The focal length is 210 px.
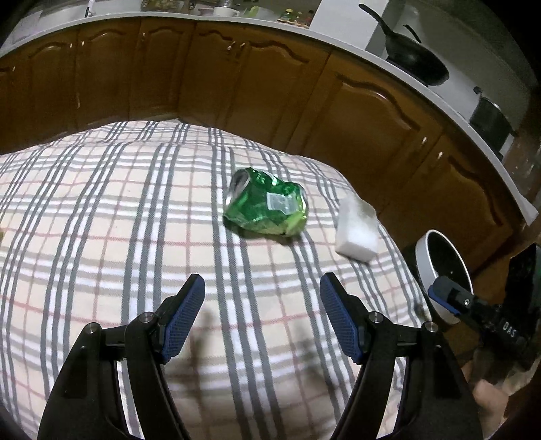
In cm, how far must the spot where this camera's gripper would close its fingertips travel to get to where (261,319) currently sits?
5.2

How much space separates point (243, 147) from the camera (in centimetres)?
40.4

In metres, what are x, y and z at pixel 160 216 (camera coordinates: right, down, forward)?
(-0.098, -0.007, 0.190)

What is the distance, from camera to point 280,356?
142mm

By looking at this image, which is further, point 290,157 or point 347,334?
point 290,157

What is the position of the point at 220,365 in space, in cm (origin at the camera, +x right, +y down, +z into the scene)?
(-2.9, 10.3, 12.5)

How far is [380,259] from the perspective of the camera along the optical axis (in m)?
0.249

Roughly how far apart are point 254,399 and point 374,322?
0.362 ft

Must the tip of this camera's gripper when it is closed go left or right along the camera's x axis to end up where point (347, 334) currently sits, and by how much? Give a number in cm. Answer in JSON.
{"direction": "right", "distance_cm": 3.6}

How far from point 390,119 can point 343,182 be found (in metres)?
0.402

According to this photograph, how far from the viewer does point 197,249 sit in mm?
182

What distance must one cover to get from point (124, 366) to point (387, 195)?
783 millimetres

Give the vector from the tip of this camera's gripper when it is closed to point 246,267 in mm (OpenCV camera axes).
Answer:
(-12, 5, 56)

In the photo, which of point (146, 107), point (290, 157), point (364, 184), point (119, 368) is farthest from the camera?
point (146, 107)

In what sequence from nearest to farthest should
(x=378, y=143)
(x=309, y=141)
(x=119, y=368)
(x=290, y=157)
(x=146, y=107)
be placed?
(x=119, y=368)
(x=290, y=157)
(x=378, y=143)
(x=309, y=141)
(x=146, y=107)

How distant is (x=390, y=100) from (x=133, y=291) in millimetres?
754

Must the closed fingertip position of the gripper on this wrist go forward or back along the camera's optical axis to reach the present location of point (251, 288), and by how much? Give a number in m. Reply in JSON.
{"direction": "forward", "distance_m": 0.045}

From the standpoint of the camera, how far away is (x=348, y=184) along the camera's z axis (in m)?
0.352

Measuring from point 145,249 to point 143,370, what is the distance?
5.32 inches

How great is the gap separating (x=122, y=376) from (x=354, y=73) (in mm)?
838

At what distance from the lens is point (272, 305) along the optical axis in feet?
0.558

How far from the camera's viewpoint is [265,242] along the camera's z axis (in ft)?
0.693

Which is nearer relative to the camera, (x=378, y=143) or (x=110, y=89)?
(x=378, y=143)

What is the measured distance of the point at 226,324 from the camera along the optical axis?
0.147 meters

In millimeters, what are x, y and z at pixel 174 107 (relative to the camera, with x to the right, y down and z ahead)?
(-589, -796, 1191)

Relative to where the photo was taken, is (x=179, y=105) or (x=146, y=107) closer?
(x=146, y=107)

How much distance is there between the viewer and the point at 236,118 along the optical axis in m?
0.936
